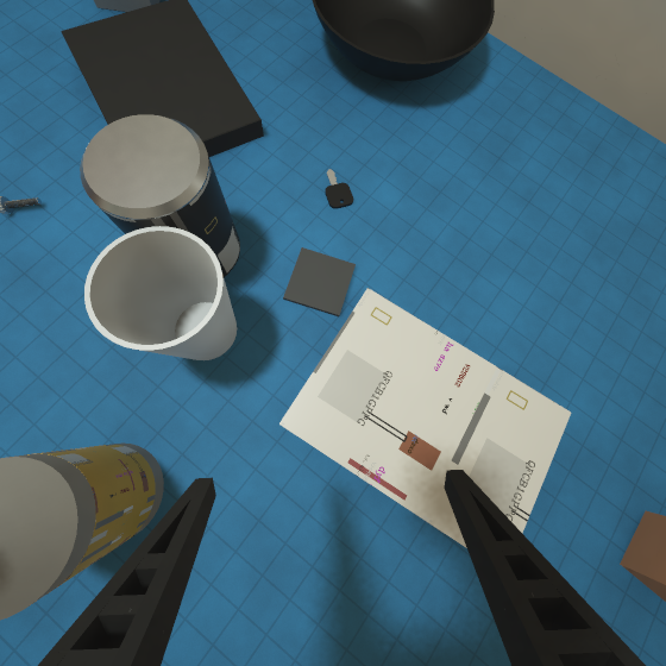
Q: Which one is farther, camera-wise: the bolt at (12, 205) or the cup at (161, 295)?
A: bolt
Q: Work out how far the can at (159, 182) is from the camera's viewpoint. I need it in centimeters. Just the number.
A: 19.5
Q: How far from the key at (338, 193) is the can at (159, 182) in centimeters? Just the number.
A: 17.6
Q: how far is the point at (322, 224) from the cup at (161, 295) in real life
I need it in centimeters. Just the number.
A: 15.7
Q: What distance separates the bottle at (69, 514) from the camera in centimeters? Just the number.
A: 15.7
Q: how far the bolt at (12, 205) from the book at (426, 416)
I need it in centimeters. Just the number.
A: 39.7
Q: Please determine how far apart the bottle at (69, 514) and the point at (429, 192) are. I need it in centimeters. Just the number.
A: 36.6
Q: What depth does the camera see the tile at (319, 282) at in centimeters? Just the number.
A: 30.0
